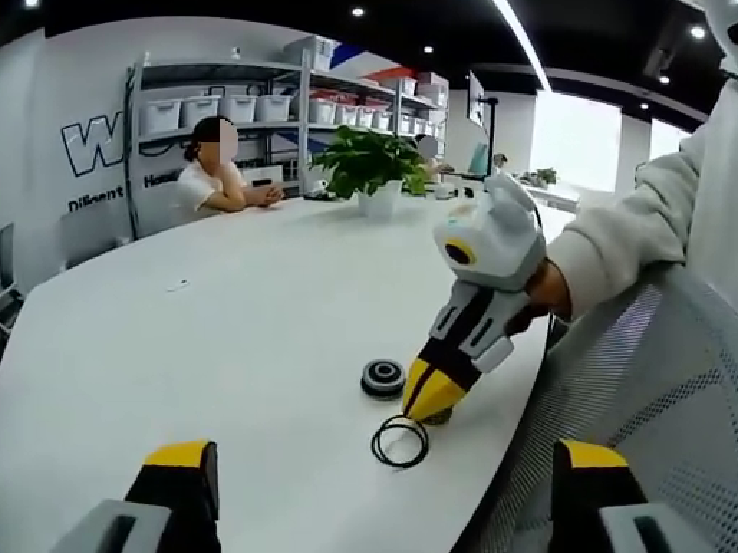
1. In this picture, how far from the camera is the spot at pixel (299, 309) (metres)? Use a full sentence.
Relative to the camera, the spot at pixel (299, 309) sits at a depth of 0.433 m.
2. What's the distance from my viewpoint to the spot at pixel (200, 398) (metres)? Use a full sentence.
In camera coordinates, the spot at pixel (200, 398) has a depth of 0.263 m.
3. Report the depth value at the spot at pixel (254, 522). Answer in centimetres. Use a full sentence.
Measured from the camera, the spot at pixel (254, 522) is 15.2 cm away.
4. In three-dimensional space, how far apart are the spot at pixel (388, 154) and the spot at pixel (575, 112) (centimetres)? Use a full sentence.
The actual distance between the spot at pixel (388, 154) and the spot at pixel (575, 112) is close to 540.9 cm.
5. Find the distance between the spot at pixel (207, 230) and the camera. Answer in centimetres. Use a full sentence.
From the viewpoint of this photo, the spot at pixel (207, 230) is 91.1 cm away.
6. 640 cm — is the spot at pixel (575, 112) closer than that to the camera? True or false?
True.
